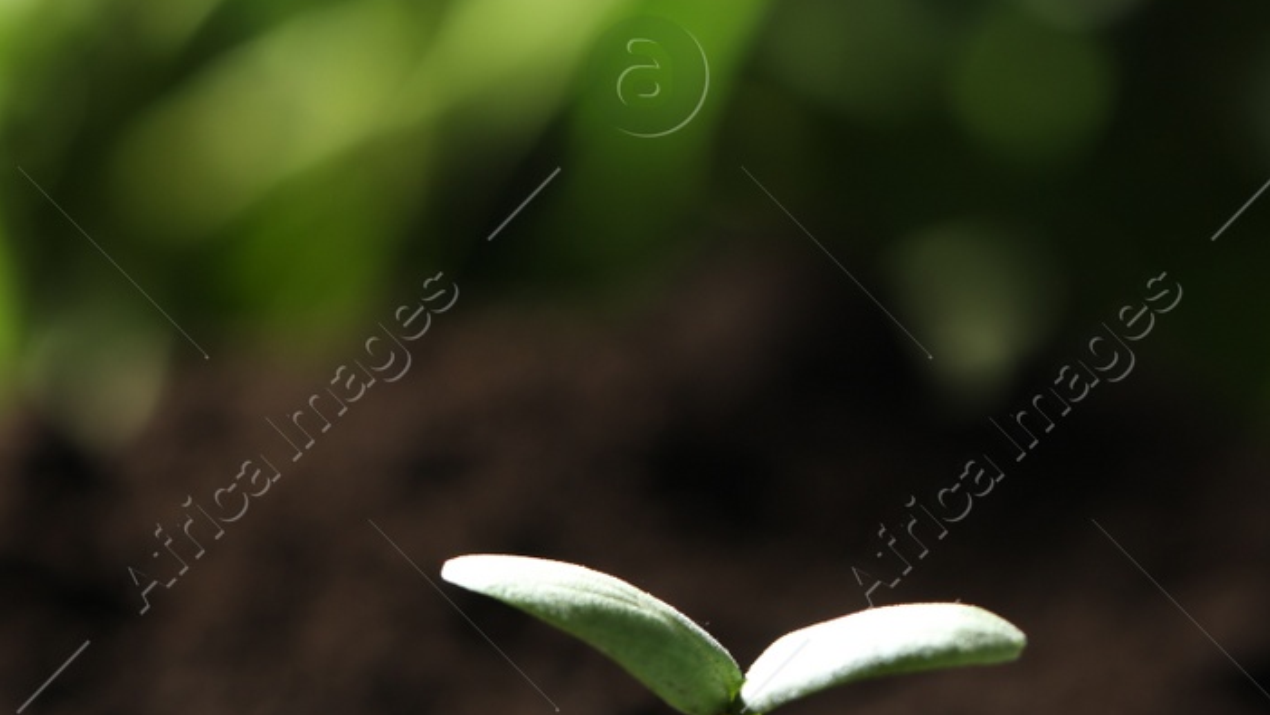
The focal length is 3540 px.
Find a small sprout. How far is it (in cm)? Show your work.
Pixel: (713, 665)
Opposite edges: (445, 572), (1014, 659)
Apparent size = √((1014 - 445)² + (659 - 572)²) = 576 px
Actual size ≈ 4.9 cm
Depth = focal length · actual size / apparent size = 3540 · 4.9 / 576 = 30.1 cm
